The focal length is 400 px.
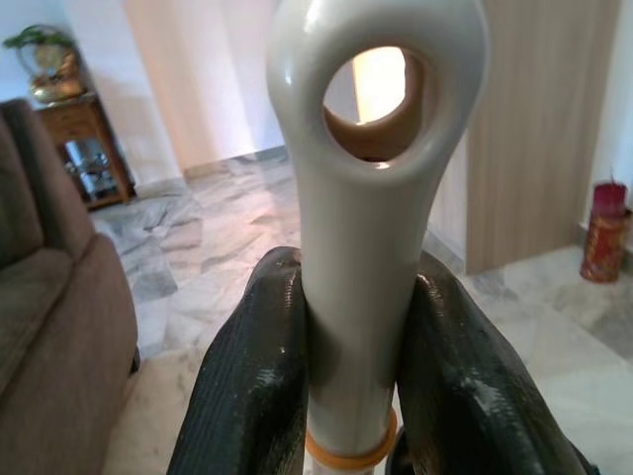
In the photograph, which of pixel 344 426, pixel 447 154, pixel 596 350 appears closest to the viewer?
pixel 447 154

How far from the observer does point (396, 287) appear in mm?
66

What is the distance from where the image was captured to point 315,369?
0.076m

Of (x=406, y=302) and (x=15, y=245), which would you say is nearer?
(x=406, y=302)

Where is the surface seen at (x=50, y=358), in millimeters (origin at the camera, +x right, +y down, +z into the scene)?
(-534, 243, 793)

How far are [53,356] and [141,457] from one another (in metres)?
0.351

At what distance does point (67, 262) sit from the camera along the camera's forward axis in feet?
2.899

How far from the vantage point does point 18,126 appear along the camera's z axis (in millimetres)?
870

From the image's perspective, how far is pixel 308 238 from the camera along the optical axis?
0.223ft

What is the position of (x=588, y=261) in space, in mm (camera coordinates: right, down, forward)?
(816, 80, 1234)

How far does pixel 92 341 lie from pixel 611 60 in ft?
4.991

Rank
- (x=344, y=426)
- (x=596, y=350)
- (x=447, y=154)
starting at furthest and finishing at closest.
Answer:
(x=596, y=350)
(x=344, y=426)
(x=447, y=154)

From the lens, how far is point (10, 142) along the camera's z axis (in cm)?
83.5

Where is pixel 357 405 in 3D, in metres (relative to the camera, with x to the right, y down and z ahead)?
(0.007, 0.034, 0.082)

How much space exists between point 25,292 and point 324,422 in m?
0.916

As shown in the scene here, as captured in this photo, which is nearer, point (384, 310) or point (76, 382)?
point (384, 310)

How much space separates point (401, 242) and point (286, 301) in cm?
2.2

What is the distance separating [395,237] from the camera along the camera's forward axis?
0.061m

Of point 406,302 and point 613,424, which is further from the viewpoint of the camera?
point 613,424

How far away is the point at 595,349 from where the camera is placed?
1.026 meters

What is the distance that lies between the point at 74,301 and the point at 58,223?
19.0cm

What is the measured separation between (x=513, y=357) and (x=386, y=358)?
23mm

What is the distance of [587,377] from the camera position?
0.958m
